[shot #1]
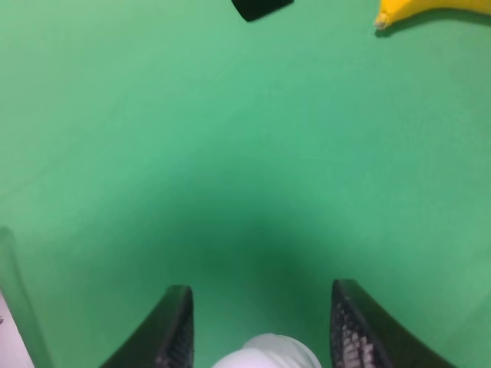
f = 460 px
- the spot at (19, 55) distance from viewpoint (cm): 43.8
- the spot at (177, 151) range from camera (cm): 37.1
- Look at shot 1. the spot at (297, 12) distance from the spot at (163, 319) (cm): 37.5
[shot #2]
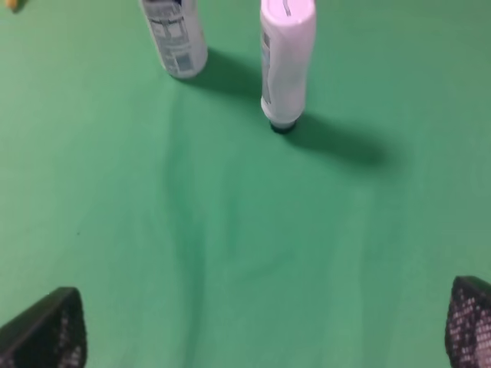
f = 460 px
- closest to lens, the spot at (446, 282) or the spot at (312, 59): spot at (446, 282)
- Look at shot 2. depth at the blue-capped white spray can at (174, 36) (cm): 40.6
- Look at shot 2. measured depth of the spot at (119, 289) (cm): 38.2
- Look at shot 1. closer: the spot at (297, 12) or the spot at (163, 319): spot at (163, 319)
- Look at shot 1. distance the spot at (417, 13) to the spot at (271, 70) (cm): 13.4
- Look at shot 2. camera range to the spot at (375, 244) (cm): 38.5
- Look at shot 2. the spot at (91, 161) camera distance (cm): 44.0
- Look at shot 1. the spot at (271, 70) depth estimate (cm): 39.5
